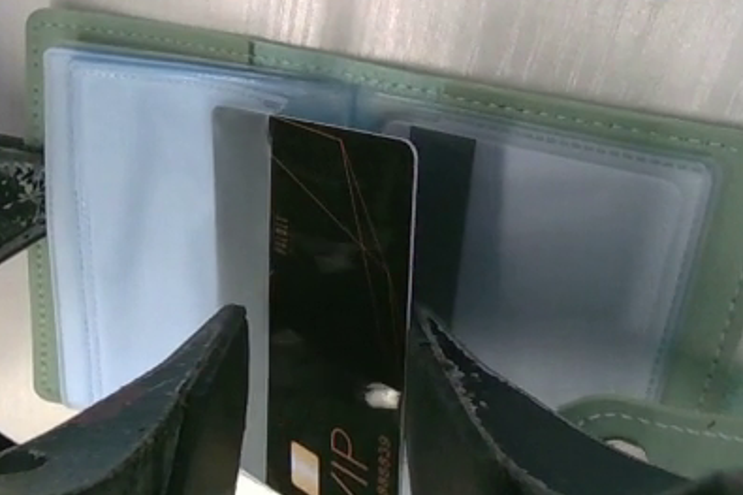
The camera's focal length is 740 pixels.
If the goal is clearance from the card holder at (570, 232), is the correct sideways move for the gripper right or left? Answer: left
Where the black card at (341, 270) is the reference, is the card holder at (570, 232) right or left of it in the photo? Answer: right
